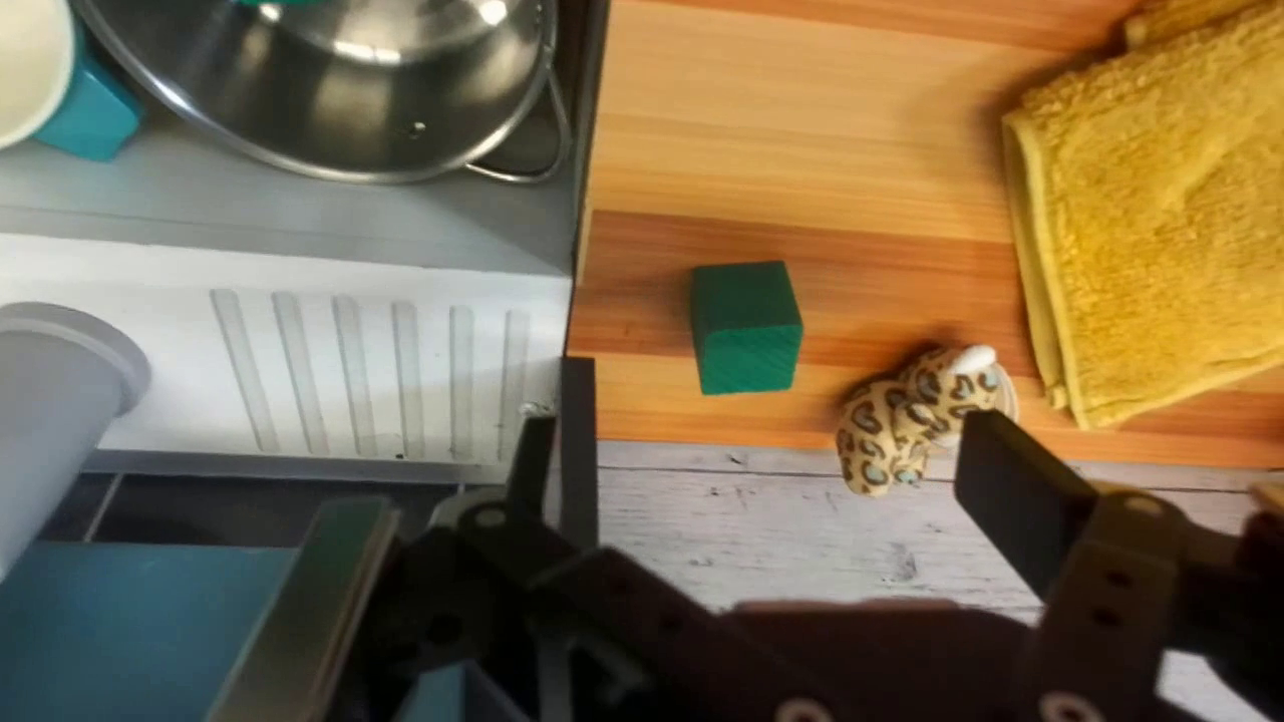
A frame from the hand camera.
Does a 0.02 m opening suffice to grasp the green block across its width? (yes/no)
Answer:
no
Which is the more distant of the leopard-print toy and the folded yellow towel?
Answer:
the leopard-print toy
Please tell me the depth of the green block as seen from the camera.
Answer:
0.212 m
